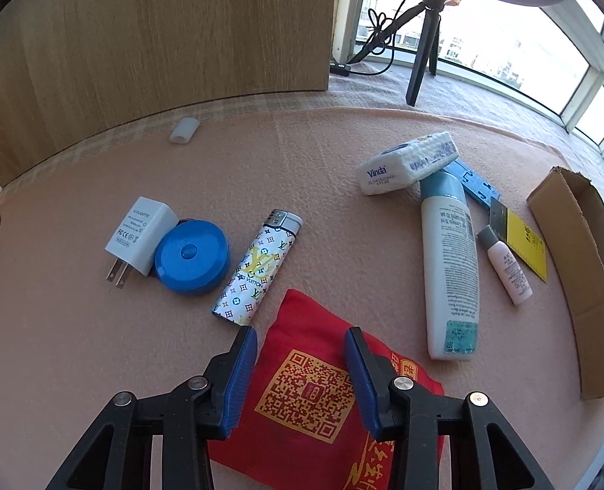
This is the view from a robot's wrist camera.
Tell me if the red pouch seen at x=311, y=399 is farther away than the point at x=125, y=409. Answer in JSON.
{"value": true}
Quick one: the point at x=275, y=212 or the point at x=222, y=172, which is farther out from the camera? Answer in JSON.
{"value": "point at x=222, y=172"}
Quick one: depth of the point at x=131, y=372 (millimeters)? A rough figure will do. Answer in JSON.
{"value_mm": 124}
I'd like to know the distance between the point at x=125, y=409 and the red pouch seen at x=311, y=399. Answer in millimeters. A rough figure will do. Answer in JSON.
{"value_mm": 69}
Find the distance between the point at x=277, y=190 and the camera. Answer in millimeters. A rough figure will do. Answer in JSON.
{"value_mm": 196}
How far away from the viewer does the point at x=447, y=163 sit (millimeters)? A rough figure will do. Answer in JSON.
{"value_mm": 171}
